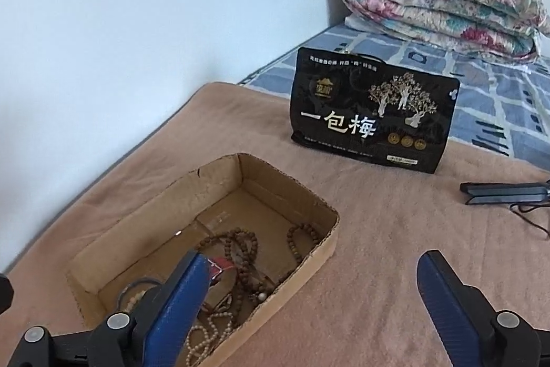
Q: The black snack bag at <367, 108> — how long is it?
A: roughly 233 mm
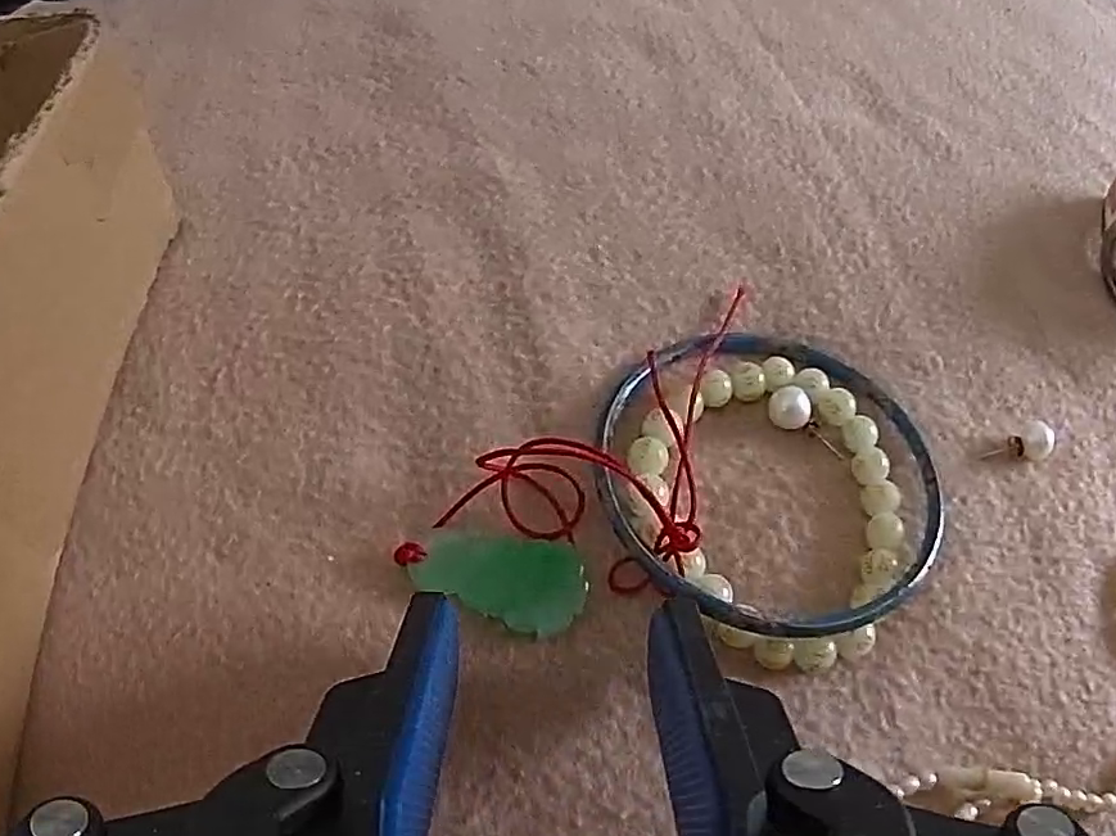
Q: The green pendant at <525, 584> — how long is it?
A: roughly 31 mm
